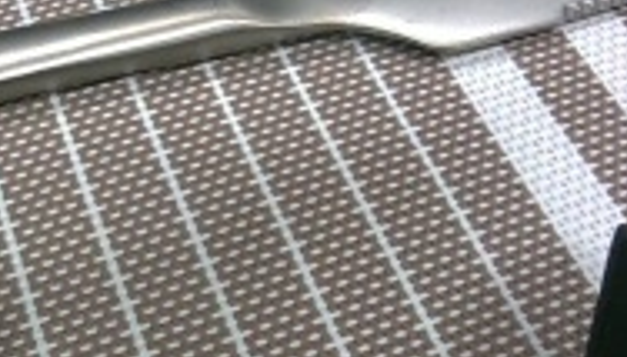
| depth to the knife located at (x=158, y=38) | 114 mm |
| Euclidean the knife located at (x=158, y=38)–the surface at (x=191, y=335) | 48 mm |
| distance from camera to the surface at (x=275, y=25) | 120 mm |
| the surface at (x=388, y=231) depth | 110 mm |
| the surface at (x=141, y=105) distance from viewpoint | 115 mm |
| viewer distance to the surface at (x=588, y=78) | 130 mm |
